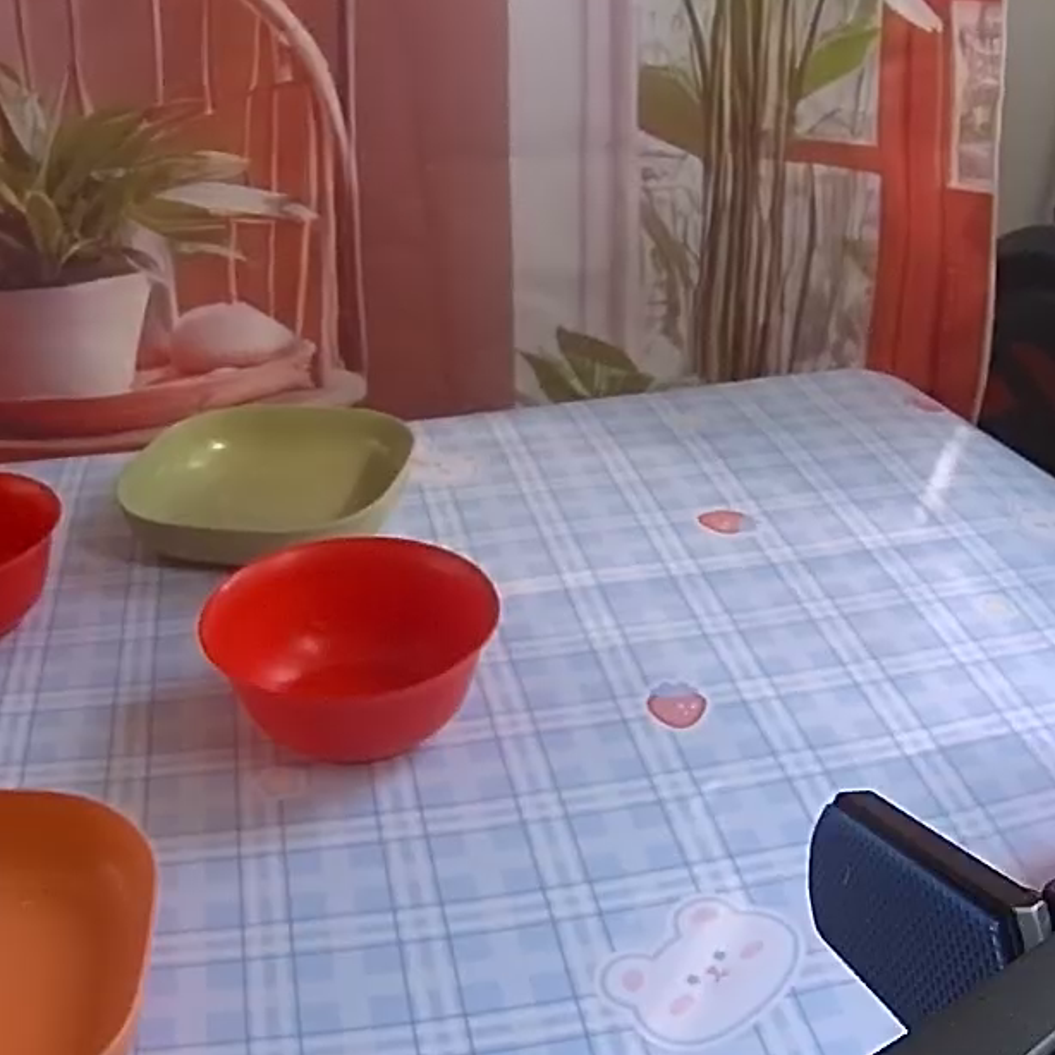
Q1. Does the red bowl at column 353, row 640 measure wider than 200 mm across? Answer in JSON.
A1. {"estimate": false}

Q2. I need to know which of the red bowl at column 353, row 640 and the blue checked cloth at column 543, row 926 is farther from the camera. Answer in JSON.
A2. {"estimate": "red bowl"}

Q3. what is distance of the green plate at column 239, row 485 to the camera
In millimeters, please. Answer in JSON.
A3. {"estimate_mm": 714}

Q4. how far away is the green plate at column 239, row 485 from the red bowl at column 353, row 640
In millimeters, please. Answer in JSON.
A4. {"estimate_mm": 188}

